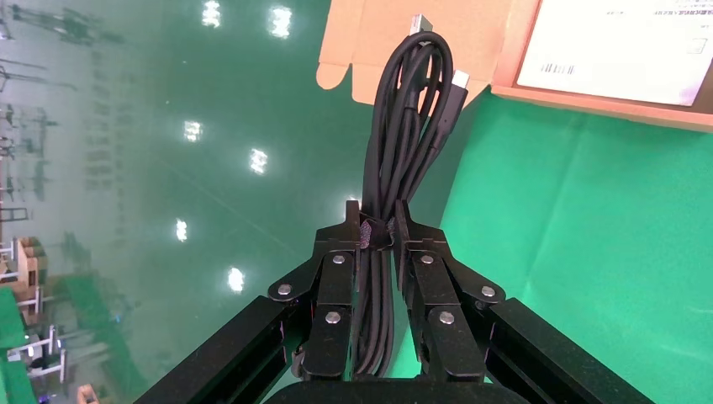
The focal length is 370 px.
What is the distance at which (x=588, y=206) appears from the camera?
1.151ft

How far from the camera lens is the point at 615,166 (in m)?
0.34

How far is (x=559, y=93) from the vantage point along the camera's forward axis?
1.166 ft

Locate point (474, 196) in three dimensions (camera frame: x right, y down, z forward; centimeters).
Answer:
(13.3, -1.1, 41.6)

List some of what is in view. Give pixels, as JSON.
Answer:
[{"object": "cable", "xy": [409, 135]}]

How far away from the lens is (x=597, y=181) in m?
0.34

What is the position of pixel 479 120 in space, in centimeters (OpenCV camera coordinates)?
(13.6, -9.5, 40.5)

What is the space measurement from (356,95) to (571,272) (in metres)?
0.31

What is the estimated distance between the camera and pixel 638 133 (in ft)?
1.06

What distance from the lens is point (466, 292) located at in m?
0.11

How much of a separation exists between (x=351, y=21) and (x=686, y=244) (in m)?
0.42

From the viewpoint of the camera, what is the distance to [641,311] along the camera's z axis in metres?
0.33

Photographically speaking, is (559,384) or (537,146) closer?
(559,384)

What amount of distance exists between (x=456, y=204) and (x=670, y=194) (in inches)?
7.63

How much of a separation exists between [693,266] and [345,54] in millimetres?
418

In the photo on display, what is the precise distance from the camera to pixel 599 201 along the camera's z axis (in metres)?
0.34

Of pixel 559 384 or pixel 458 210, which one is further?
pixel 458 210

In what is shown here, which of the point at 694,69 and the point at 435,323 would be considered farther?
the point at 694,69
